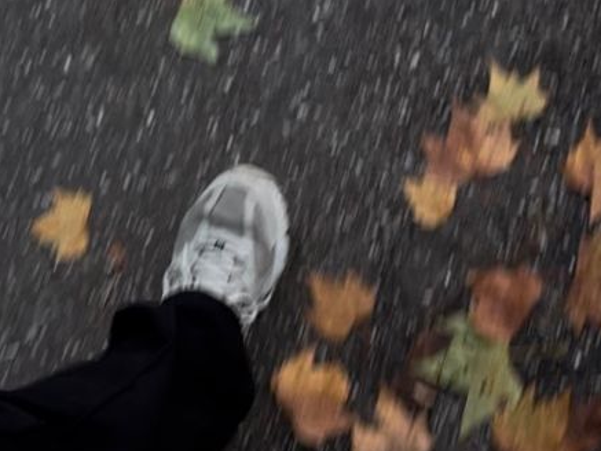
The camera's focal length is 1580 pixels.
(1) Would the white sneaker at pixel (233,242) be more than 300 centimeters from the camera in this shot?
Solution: No
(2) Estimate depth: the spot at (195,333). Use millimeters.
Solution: Roughly 1605 millimeters
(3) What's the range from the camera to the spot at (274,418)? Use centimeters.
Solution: Roughly 169.9 centimeters
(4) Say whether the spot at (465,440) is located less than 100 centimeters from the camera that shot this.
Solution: No
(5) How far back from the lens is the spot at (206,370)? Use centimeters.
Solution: Roughly 160.6 centimeters
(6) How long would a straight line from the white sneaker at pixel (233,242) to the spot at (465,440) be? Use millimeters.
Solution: Roughly 325 millimeters
